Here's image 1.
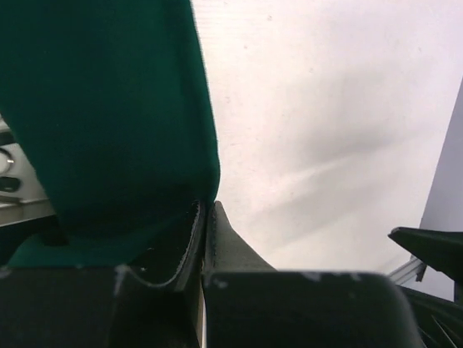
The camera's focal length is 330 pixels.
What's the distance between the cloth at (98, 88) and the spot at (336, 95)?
It's about 30.2 centimeters.
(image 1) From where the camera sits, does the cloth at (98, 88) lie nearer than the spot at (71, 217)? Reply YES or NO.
YES.
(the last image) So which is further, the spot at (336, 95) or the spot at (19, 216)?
The farther one is the spot at (336, 95).
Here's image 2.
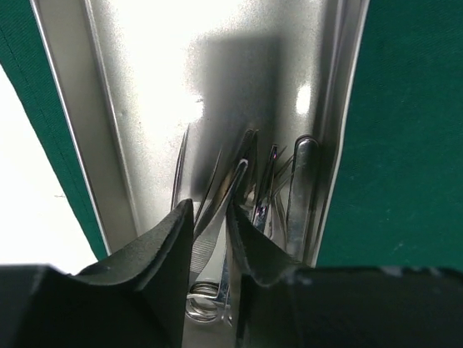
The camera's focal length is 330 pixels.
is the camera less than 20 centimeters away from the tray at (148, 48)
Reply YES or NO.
YES.
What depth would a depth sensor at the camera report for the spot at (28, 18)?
11.6 centimeters or so.
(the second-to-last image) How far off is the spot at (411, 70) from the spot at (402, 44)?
Roughly 5.5 centimeters in a straight line.
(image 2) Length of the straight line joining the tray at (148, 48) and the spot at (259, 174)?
Around 6.7 centimeters.
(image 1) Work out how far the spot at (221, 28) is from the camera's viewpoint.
Close to 28.9 centimeters.
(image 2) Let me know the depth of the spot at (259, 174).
Around 14.2 centimeters.
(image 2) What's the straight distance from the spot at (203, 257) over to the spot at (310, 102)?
About 9.6 centimeters, straight-line.
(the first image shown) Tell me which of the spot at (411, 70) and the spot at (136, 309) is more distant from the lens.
I think the spot at (411, 70).
